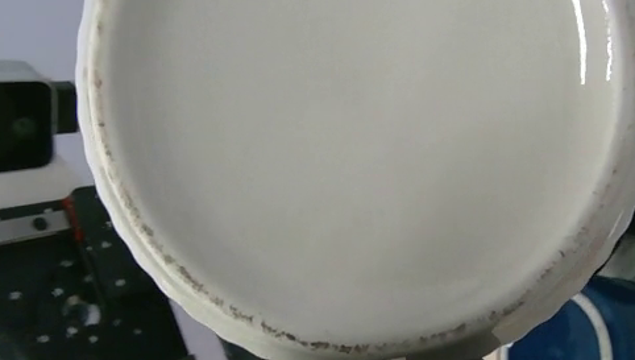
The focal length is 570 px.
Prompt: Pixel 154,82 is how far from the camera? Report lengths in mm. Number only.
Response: 81

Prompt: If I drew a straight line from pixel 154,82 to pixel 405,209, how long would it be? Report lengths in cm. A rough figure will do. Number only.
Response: 4

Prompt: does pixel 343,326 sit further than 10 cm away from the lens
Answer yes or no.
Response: No

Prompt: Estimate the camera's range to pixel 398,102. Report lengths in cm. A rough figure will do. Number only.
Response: 7

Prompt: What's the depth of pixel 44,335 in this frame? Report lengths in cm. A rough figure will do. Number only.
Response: 23

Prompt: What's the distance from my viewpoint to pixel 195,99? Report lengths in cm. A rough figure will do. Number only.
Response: 8

